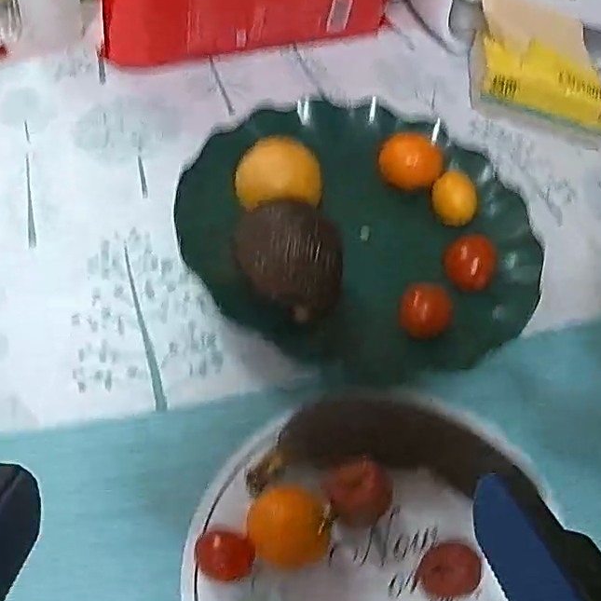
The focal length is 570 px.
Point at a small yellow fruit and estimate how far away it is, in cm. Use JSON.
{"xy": [455, 197], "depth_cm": 36.2}
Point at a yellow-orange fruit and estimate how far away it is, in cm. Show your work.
Pixel: (278, 171)
Endpoints: (234, 173), (320, 170)
Size in the image = √((320 - 234)² + (173 - 170)²) = 86 px
Physical size ≈ 5.3 cm
Depth = focal length × physical size / size in the image = 570 × 5.3 / 86 = 35.1 cm
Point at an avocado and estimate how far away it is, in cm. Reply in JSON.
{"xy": [289, 262], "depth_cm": 29.4}
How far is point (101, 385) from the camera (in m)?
0.304
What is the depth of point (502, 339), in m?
0.306
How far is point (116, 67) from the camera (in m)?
0.480
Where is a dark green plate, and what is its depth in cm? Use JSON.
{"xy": [506, 290], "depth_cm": 33.8}
